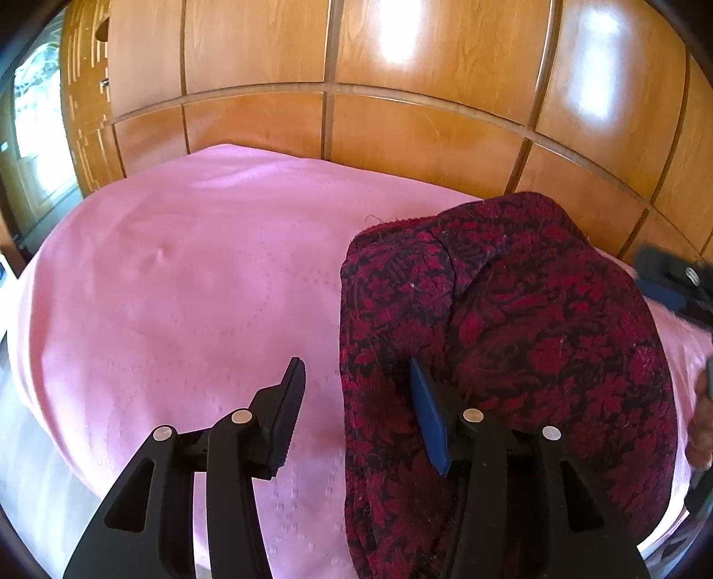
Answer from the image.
Let me know the depth of the surface at (x=329, y=251). No need to be exact. Spell it out.
Twenty-eight centimetres.

closest to cam between the surface at (x=205, y=422) and the surface at (x=138, y=216)?
The surface at (x=205, y=422).

So how far is the surface at (x=236, y=183) from the surface at (x=300, y=478)? No need to be exact. Spell it out.
Forty centimetres.

Depth reading at the surface at (x=185, y=176)? No need to be exact. Spell it out.
Thirty-nine centimetres.

